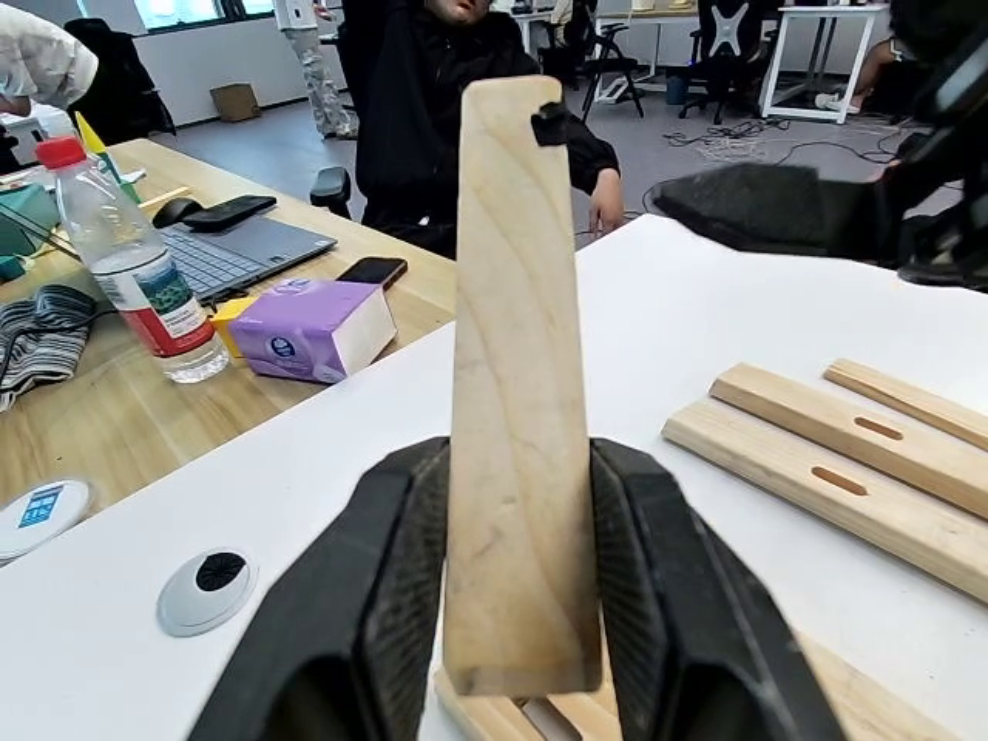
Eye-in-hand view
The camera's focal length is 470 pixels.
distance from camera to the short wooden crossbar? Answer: 9.7 cm
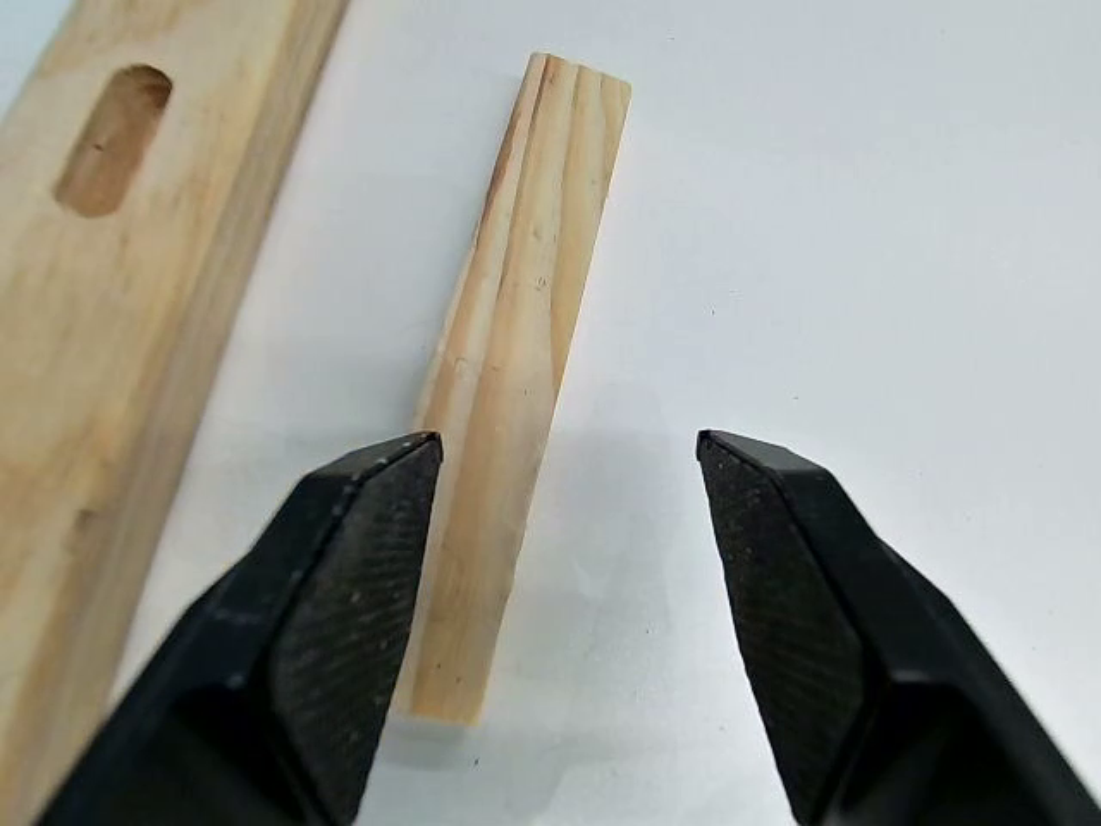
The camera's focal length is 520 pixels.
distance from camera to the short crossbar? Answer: 11.5 cm
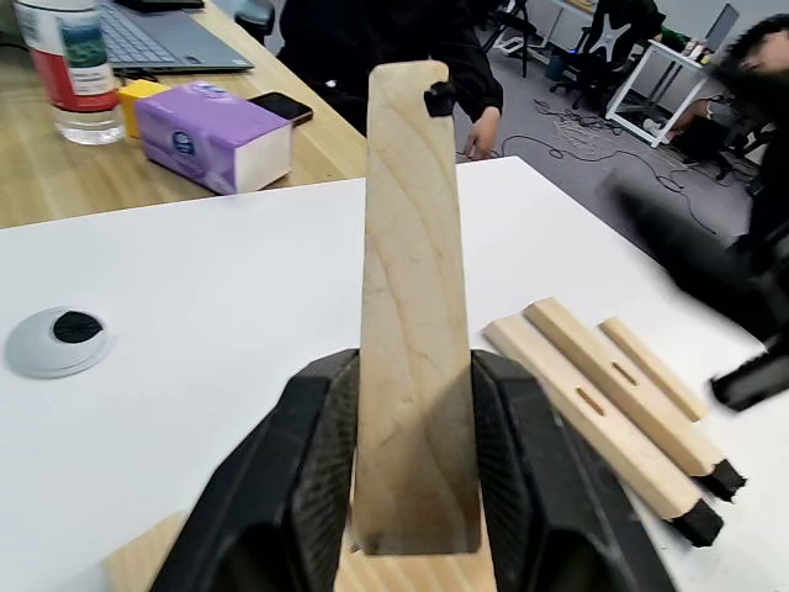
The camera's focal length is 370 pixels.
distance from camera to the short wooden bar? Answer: 9.6 cm
